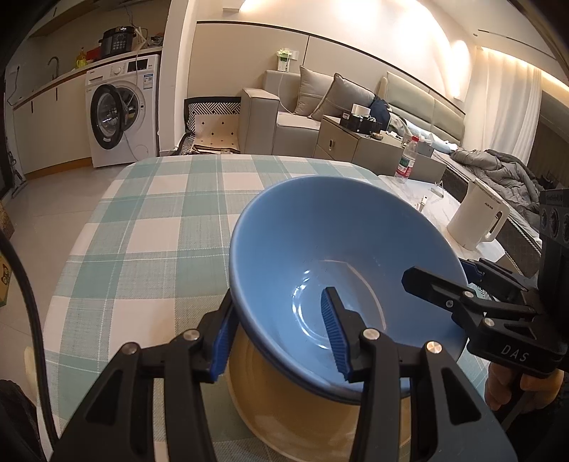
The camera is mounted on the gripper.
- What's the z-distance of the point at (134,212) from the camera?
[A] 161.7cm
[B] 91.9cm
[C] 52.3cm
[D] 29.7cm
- [D] 29.7cm
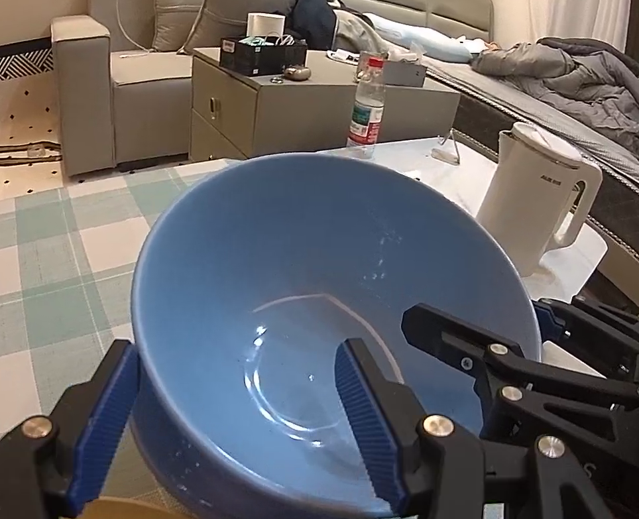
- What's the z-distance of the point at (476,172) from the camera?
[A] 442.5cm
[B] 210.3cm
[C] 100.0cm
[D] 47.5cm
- [C] 100.0cm
